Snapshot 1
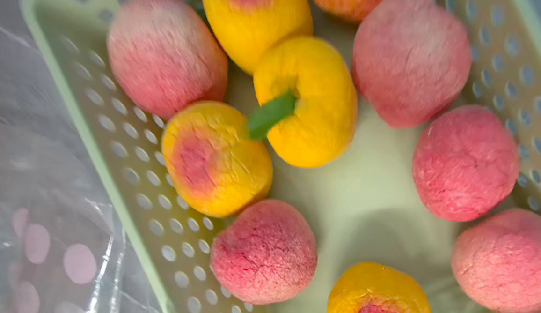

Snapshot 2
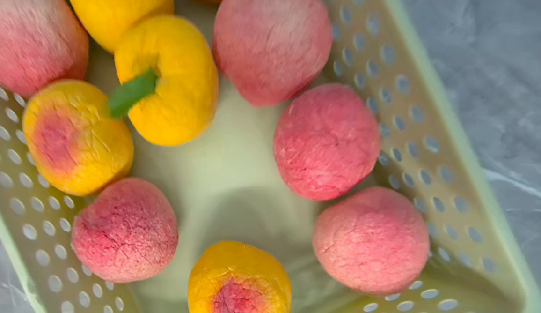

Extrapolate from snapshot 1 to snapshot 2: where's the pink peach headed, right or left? Left
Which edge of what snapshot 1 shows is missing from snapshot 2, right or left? Left
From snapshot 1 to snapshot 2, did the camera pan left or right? Right
